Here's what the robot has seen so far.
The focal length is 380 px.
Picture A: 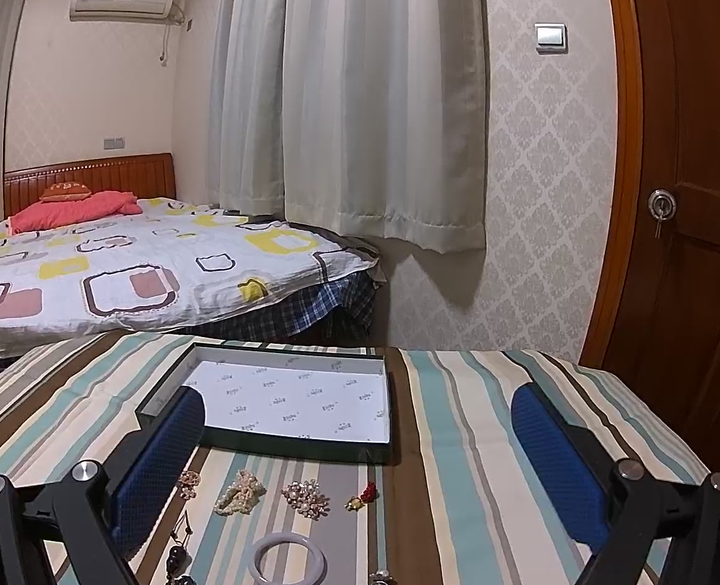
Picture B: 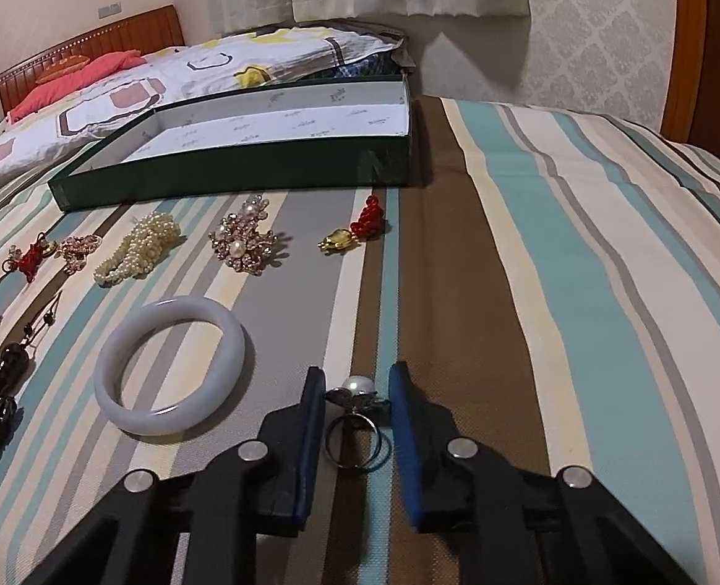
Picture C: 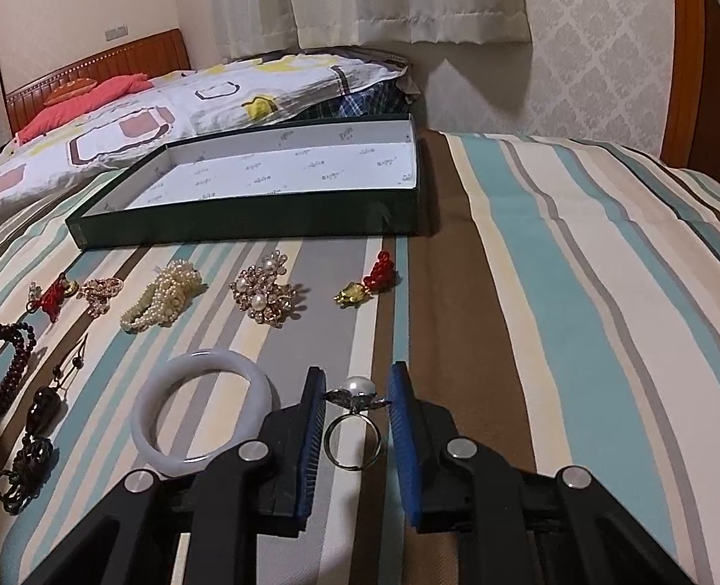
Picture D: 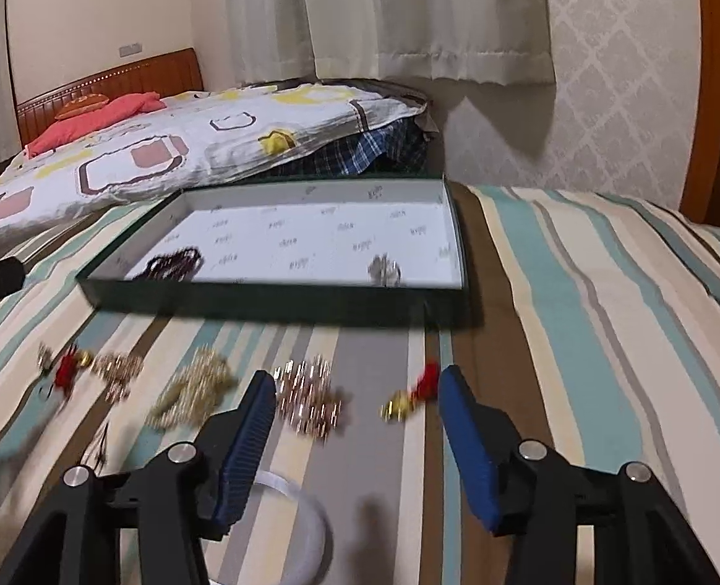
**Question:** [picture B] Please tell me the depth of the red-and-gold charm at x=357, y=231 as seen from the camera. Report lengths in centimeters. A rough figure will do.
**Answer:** Approx. 20 centimeters

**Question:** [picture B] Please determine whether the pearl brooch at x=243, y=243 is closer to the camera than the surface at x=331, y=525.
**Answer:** No

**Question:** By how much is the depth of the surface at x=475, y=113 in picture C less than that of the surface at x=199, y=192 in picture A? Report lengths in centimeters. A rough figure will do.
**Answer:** 152 centimeters

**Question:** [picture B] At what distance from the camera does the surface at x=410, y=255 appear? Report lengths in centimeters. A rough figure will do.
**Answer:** Approx. 18 centimeters

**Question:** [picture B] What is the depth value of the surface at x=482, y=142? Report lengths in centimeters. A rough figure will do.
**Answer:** Approx. 29 centimeters

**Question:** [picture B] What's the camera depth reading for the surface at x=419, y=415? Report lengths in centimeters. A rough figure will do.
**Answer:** Approx. 9 centimeters

